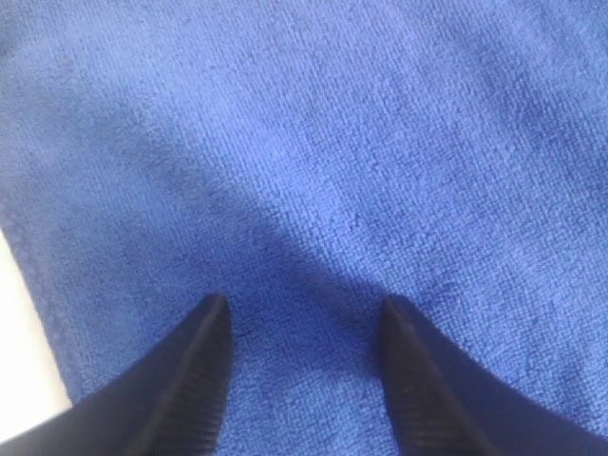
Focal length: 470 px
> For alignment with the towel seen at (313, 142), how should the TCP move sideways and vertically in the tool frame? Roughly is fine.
right 1 millimetre, up 48 millimetres
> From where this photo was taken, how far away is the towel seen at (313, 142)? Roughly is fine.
120 millimetres
